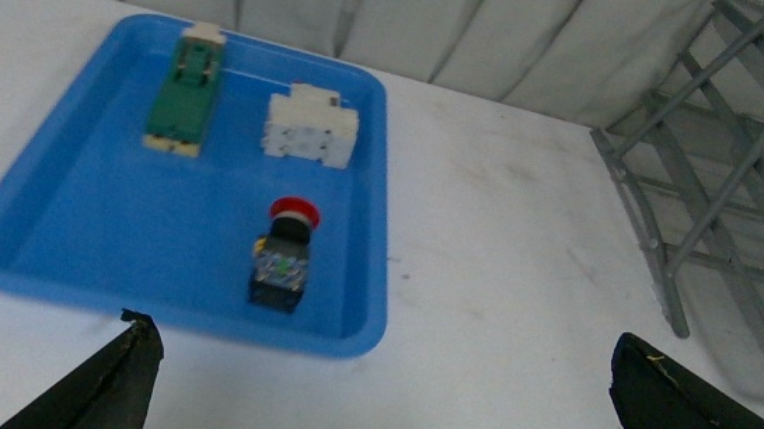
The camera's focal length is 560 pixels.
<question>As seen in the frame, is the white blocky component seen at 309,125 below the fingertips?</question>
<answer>no</answer>
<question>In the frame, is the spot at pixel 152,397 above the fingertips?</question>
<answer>no</answer>
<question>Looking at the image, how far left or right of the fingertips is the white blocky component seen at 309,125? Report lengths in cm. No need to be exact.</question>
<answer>2 left</answer>
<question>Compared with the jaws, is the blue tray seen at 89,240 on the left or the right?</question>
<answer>left</answer>
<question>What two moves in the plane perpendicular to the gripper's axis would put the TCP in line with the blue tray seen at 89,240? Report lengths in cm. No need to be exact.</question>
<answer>17 left / 14 down</answer>
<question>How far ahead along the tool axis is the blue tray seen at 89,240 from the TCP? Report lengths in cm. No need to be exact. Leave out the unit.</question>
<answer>24</answer>
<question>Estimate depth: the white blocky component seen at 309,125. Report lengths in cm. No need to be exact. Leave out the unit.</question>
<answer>47</answer>
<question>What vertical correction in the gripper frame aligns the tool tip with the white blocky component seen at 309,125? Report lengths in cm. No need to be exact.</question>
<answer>10 down</answer>
